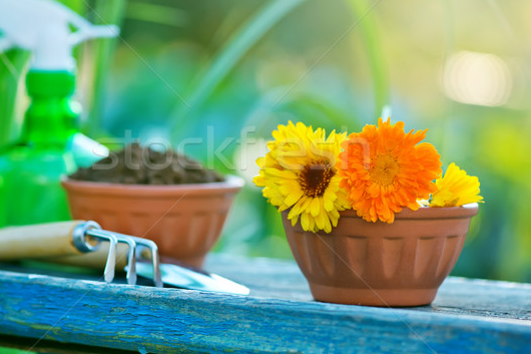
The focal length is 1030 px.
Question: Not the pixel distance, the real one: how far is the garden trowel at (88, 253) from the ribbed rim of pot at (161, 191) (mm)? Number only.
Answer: 73

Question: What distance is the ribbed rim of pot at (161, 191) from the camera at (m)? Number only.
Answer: 0.793

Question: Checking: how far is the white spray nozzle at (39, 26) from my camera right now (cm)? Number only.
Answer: 87.9

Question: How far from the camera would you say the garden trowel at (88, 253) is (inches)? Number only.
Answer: 31.1

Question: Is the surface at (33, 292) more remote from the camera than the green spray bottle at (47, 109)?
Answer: no

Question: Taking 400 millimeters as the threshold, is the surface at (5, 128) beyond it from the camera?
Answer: yes

